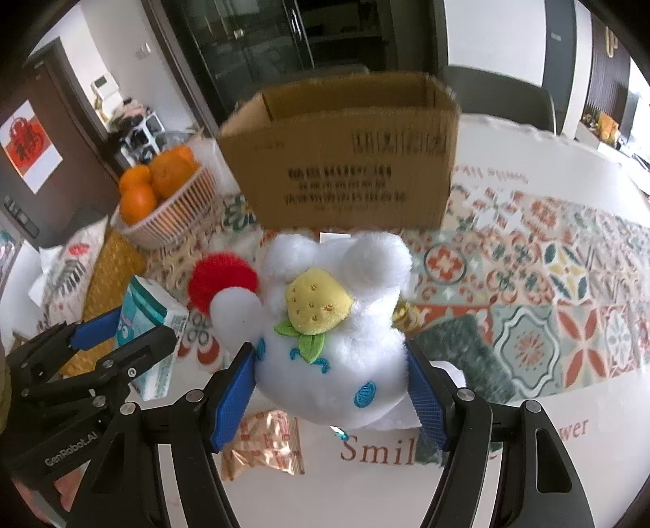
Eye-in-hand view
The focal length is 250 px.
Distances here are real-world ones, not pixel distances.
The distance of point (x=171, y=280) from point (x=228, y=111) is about 159 cm.
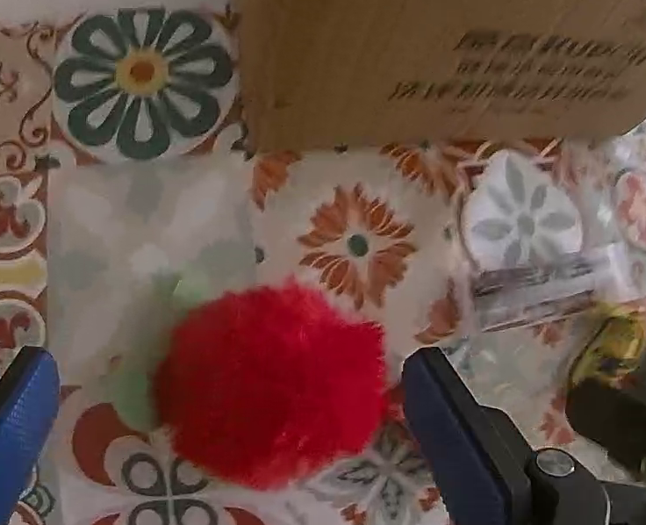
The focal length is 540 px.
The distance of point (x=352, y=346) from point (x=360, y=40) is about 10 cm.
